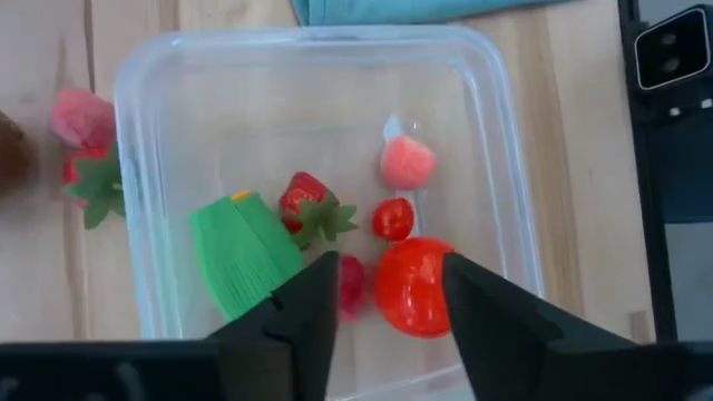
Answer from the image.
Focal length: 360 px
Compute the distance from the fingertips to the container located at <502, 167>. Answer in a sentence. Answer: I'd put it at 0.175 m.
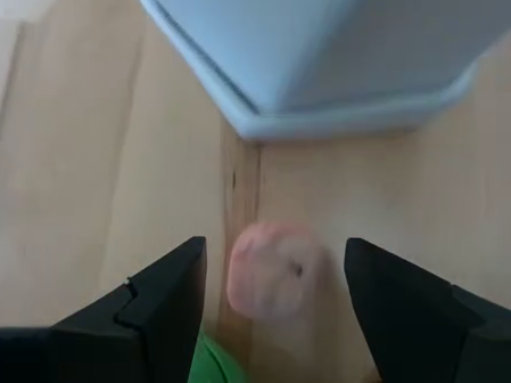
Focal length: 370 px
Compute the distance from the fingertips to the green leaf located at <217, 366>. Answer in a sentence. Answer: I'd put it at 0.040 m.
